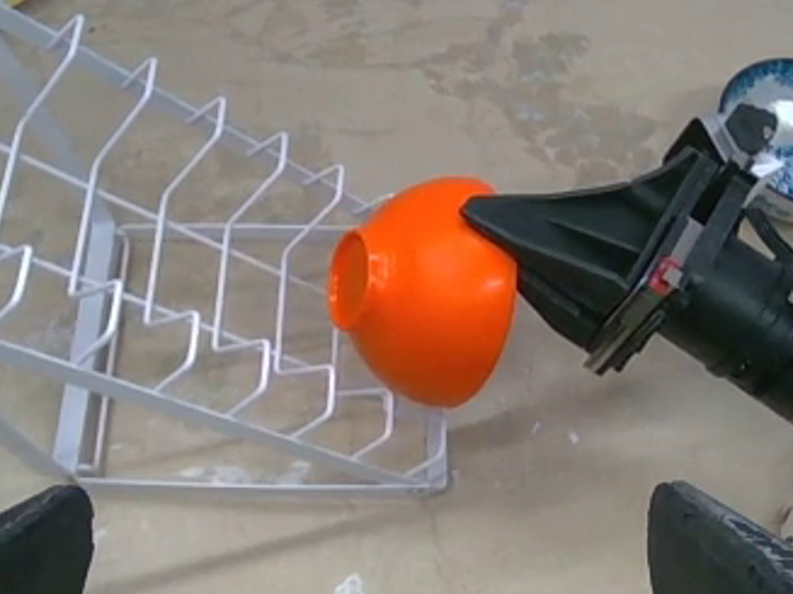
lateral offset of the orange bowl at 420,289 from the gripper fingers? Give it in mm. Right: 10 mm
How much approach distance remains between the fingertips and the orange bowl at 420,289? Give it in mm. Approx. 208 mm
